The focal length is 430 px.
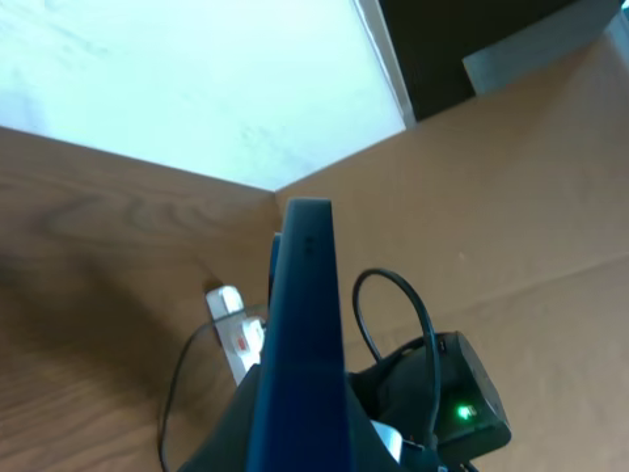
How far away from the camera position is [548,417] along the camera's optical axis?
33.75 inches

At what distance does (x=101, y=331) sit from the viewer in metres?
0.438

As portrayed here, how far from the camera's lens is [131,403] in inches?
17.28

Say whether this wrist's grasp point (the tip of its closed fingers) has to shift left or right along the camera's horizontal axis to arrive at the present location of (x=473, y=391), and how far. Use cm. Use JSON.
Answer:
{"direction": "right", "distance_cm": 9.6}

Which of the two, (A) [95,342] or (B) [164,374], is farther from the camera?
(B) [164,374]

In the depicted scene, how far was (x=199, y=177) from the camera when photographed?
76.6 cm

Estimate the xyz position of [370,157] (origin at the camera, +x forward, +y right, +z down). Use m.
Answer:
(0.982, 0.127, -0.178)

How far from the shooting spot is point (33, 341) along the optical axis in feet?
1.198

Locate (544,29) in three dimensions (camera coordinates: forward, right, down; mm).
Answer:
(898, 479, -431)

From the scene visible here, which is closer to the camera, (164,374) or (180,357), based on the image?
(164,374)

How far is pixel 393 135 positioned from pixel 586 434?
71.4 centimetres

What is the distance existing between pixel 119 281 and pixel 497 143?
0.760 m

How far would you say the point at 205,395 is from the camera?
21.70 inches

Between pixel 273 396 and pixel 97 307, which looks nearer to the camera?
pixel 273 396

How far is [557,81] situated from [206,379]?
842 millimetres

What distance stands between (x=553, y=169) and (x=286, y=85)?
23.16 inches

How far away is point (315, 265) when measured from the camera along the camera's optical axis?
0.302 feet

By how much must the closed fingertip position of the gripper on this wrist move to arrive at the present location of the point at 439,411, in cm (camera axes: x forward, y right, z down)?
(15.3, 7.7, 6.8)

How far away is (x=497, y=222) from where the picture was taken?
890 millimetres

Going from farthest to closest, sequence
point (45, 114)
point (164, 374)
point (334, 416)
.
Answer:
point (164, 374) > point (45, 114) > point (334, 416)

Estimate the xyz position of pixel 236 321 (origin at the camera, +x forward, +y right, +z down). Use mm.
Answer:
(623, -115, 126)

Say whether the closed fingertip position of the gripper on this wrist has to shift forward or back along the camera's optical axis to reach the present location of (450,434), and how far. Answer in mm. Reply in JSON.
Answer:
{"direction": "forward", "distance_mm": 160}

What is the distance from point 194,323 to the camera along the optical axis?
0.592 metres

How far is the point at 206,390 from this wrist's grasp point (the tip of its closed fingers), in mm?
512

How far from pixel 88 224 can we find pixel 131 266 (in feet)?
0.239

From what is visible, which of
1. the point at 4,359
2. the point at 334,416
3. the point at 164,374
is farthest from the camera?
the point at 164,374

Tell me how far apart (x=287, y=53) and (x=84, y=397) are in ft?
1.370
